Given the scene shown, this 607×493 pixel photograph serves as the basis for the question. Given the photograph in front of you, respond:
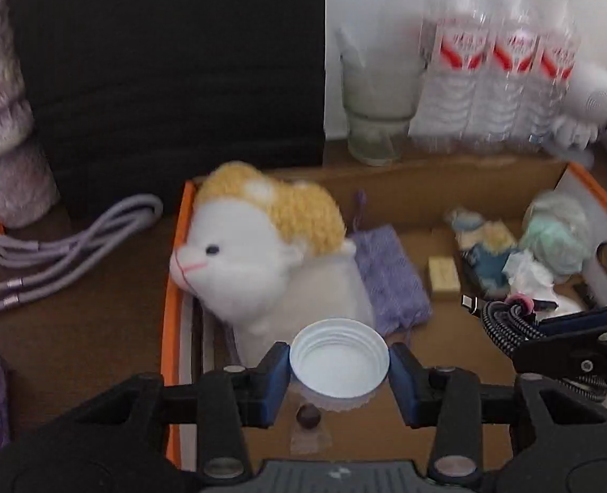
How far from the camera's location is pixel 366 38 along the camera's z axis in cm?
35.6

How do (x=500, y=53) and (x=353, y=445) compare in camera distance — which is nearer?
(x=353, y=445)

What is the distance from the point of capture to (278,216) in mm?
231

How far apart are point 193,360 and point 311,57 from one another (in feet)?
0.71

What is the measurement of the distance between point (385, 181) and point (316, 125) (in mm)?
73

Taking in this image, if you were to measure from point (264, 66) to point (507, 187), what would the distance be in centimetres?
21.6

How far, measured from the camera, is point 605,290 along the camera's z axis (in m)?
0.25

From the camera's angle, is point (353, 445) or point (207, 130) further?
point (207, 130)

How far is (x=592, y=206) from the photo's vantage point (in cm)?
26.1

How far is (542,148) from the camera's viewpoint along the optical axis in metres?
0.42

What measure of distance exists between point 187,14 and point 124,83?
0.241 feet

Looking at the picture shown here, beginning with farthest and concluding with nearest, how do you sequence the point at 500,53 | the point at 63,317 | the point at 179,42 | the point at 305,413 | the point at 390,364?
the point at 500,53 > the point at 63,317 > the point at 179,42 > the point at 305,413 > the point at 390,364

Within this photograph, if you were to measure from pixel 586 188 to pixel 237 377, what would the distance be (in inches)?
12.33

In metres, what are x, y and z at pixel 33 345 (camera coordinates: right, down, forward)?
(-0.213, 0.075, 0.250)

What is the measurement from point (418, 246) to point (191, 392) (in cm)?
24.3

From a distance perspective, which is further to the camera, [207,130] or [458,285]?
[207,130]

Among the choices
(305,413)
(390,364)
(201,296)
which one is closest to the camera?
(390,364)

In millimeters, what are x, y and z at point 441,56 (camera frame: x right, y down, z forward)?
(126, -181, 327)

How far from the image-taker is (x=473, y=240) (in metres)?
0.28

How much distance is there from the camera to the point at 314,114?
29.8 centimetres

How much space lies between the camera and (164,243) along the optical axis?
32.0 cm

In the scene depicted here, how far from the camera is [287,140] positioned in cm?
31.4

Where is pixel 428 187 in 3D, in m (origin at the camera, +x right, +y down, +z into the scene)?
(0.096, -0.046, 0.292)
